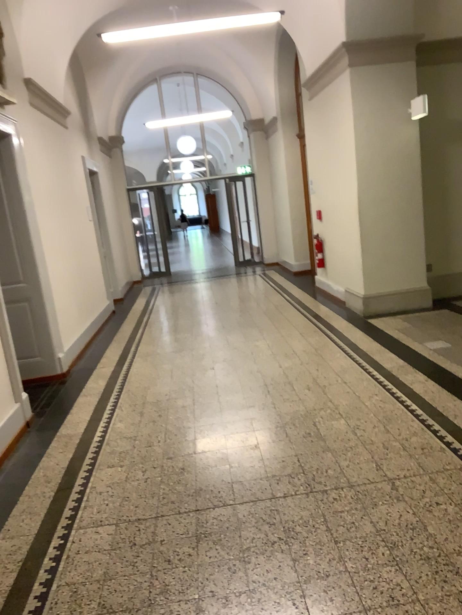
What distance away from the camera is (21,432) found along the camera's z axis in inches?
148

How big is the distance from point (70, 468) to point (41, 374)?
6.03 ft

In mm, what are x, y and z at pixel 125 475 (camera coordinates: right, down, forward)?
(-624, 996, 3012)

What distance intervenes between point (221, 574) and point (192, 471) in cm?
88

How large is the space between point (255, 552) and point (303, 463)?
764 mm

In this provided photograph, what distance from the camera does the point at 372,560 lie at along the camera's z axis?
2102 mm

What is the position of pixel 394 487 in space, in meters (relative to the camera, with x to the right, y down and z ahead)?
(0.81, 0.91, 2.56)

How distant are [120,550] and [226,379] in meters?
2.17

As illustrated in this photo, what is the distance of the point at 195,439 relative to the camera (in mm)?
3369

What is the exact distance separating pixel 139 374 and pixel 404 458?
2.71 m

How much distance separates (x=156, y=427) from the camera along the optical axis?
11.9 ft

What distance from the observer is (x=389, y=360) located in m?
4.39

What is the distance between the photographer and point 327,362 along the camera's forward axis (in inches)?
178

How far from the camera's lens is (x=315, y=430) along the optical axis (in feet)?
10.8

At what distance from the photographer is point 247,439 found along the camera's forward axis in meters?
3.28

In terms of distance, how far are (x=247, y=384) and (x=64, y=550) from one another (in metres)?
2.11

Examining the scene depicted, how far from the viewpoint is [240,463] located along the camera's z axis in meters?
2.99

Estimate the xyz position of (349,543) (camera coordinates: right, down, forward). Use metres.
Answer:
(0.50, 1.02, 2.21)
